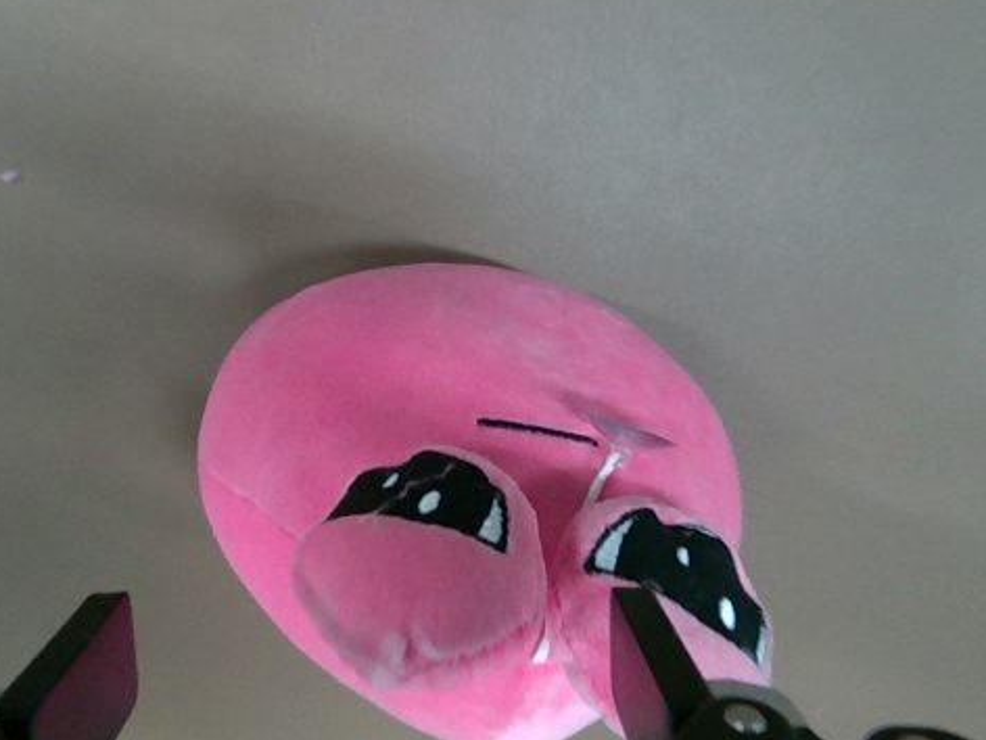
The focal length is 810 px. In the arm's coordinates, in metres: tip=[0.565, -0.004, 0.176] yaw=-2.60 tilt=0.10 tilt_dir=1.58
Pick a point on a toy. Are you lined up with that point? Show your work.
Toy: at (452, 452)
Where the gripper would land: (373, 605)
Offset right in the picture: about 0.015 m
Offset up in the picture: about 0.018 m
Picture right, in the arm's axes = (cos(yaw), sin(yaw)) = (cos(-2.60), sin(-2.60)) = (-0.857, -0.516)
Picture up, in the arm's axes = (-sin(yaw), cos(yaw)) = (0.516, -0.857)
Move = offset right * picture right + offset up * picture up = 0.015 * (-0.857, -0.516) + 0.018 * (0.516, -0.857) = (-0.004, -0.023) m
Goal = tip + move = (0.565, -0.004) + (-0.004, -0.023) = (0.561, -0.027) m
Length of the move = sqrt((-0.004)^2 + (-0.023)^2) = 0.023 m
Lined up (within 0.02 m)? 0.023 >= 0.02, so no
